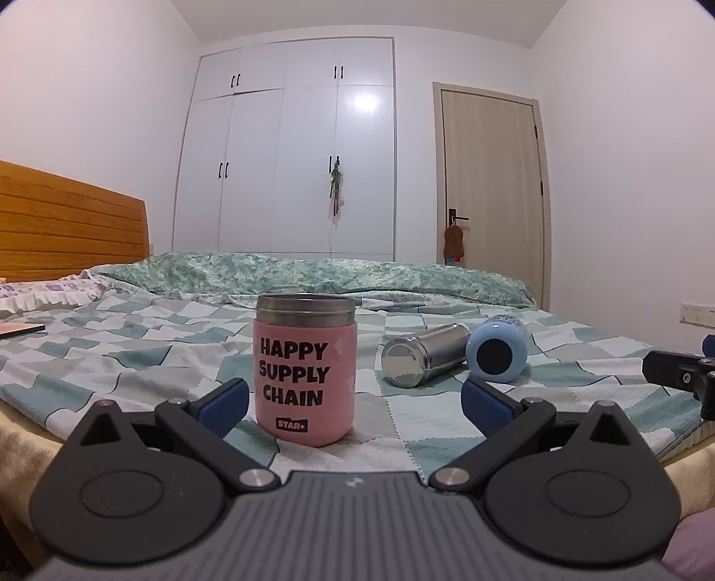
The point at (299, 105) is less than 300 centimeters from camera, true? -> Yes.
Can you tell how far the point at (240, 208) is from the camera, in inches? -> It's 92.2 inches away.
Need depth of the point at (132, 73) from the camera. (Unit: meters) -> The depth is 1.468 meters.
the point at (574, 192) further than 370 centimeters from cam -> No.
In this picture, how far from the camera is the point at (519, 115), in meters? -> I'd estimate 2.215 meters.
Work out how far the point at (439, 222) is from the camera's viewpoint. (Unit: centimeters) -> The camera is 230.5 centimeters from the point at (439, 222).
